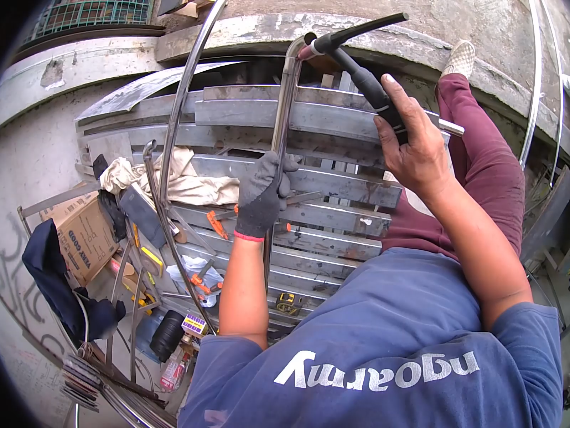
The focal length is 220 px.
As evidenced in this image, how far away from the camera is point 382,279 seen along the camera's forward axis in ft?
1.057

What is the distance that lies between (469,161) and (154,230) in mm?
974

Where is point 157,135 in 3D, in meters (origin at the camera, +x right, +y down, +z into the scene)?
(-0.331, -0.199, 0.468)

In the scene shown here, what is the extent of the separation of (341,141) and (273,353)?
0.360 metres

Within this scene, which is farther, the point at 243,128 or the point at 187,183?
the point at 187,183

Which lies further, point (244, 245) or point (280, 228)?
point (280, 228)

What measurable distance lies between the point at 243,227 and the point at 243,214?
0.026m

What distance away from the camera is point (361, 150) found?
36.7cm

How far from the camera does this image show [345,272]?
1.744 ft

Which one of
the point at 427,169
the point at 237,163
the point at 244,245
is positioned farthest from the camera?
the point at 237,163

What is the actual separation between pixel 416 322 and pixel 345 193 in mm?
276

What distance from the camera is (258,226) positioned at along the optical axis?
1.209 ft

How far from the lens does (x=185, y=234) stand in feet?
2.074

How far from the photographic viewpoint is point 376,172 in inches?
16.09

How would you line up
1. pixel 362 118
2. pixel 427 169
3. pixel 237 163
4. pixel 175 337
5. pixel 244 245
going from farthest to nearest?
1. pixel 175 337
2. pixel 237 163
3. pixel 244 245
4. pixel 362 118
5. pixel 427 169

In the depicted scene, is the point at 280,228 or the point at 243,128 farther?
the point at 280,228

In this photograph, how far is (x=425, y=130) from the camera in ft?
0.686

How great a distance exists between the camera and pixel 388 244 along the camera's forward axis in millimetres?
514

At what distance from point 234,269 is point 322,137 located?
0.947 feet

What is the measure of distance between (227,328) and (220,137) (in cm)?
38.3

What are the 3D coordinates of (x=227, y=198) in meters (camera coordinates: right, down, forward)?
(-0.134, -0.036, 0.497)

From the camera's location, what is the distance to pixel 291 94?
0.960ft

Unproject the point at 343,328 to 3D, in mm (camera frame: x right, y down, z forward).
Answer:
(78, 158, 264)
